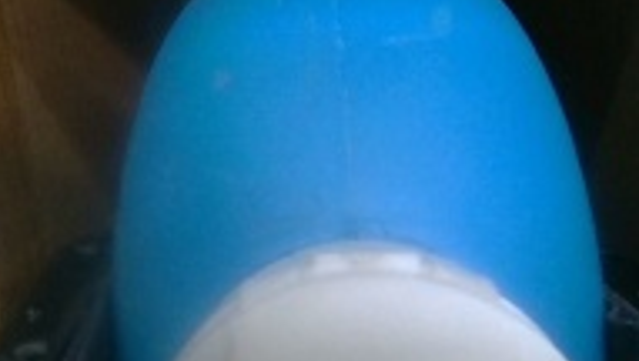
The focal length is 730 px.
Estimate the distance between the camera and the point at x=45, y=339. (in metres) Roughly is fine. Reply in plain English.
The point at x=45, y=339 has a depth from the camera of 0.07 m.

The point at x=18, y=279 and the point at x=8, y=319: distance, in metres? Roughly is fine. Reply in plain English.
From the point at x=18, y=279 to the point at x=8, y=319 it is 0.01 m.

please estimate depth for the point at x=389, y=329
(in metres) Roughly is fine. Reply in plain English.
From the lens, the point at x=389, y=329 is about 0.06 m away.

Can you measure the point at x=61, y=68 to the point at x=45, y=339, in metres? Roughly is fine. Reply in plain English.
The point at x=61, y=68 and the point at x=45, y=339 sit about 0.05 m from each other.

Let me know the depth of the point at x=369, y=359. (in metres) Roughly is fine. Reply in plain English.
The estimated depth of the point at x=369, y=359 from the camera is 0.06 m.

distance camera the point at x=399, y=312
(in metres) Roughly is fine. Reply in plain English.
As far as I can tell, the point at x=399, y=312 is 0.06 m from the camera.

